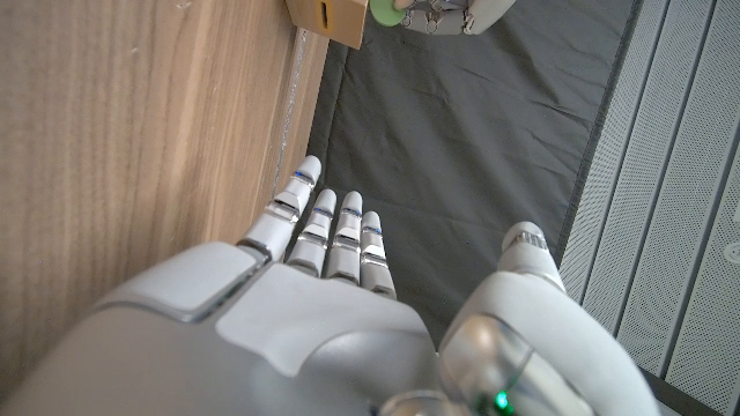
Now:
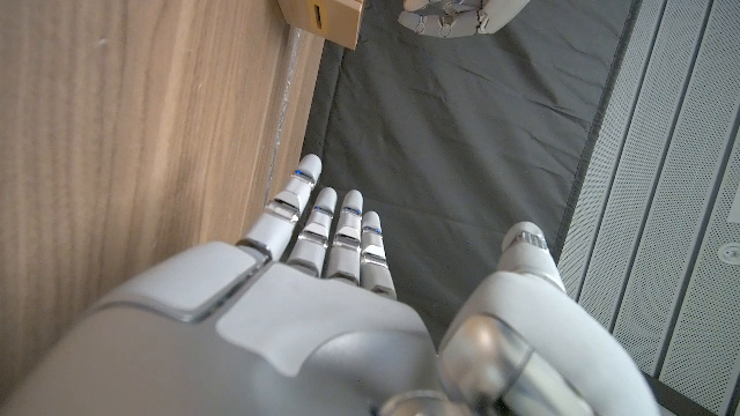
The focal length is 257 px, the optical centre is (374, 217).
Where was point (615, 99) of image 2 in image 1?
[618, 99]
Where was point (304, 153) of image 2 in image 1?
[307, 153]
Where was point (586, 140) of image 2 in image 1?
[588, 139]
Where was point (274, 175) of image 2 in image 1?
[280, 174]
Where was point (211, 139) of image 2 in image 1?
[223, 139]
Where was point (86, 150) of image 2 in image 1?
[118, 148]
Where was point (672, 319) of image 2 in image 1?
[677, 319]
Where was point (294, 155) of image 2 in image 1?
[299, 156]
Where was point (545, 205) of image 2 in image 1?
[547, 204]
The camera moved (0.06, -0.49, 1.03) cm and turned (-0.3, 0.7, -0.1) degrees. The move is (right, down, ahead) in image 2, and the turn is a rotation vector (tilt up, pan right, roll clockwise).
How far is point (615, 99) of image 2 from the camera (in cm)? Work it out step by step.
Same point in image 1: (618, 99)
Lens distortion: small, but non-square pixels can throw off triangulation
Estimated depth ≈ 138.8 cm
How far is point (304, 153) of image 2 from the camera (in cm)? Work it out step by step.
Same point in image 1: (307, 153)
Lens distortion: small
Corrected for the turn = (307, 153) rotated by (0.3, -0.7, 0.1) degrees = (304, 151)
Disparity in y = 151 - 153 = -2 px, too small to triangulate
Estimated depth ≈ 65.5 cm
